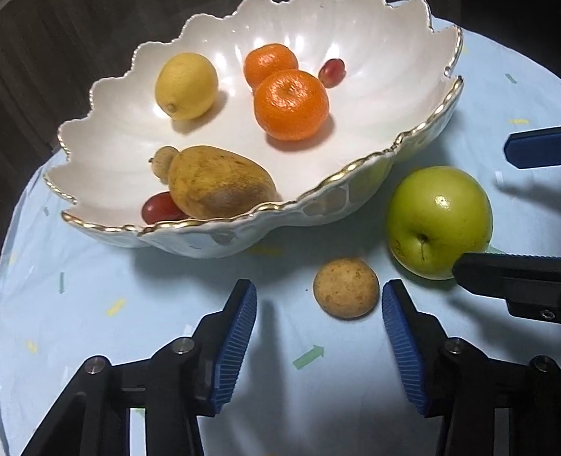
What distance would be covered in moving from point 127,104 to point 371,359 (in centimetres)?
26.8

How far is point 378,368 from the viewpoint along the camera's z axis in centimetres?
11.5

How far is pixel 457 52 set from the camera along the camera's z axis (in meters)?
0.124

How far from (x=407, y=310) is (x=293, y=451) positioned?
0.075 m

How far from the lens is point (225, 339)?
8.5 centimetres

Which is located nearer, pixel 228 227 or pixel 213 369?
pixel 213 369

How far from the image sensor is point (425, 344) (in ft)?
0.254

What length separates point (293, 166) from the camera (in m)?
0.186

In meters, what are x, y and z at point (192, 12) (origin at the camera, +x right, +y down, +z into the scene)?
(-0.169, -0.374, 0.443)

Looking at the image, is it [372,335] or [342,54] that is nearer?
[372,335]

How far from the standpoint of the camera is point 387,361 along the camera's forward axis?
115 millimetres

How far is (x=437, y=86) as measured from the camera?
12.9 centimetres

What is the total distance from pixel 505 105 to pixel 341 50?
14.7 cm

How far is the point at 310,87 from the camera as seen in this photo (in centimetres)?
17.3

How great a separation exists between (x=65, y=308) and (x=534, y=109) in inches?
14.28

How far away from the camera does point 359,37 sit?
223mm

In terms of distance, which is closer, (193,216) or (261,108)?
(193,216)

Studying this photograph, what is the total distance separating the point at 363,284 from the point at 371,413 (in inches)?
2.13

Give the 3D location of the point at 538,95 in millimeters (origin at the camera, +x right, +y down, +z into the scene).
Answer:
(198, -102, 164)

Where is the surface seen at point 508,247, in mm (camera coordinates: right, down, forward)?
(111, 12, 123)

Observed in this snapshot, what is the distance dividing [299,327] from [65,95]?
2.024ft

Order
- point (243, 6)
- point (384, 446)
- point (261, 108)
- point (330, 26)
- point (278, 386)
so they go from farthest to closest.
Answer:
point (243, 6) → point (330, 26) → point (261, 108) → point (278, 386) → point (384, 446)

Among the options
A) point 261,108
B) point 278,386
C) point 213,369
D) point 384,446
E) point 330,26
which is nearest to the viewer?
point 213,369
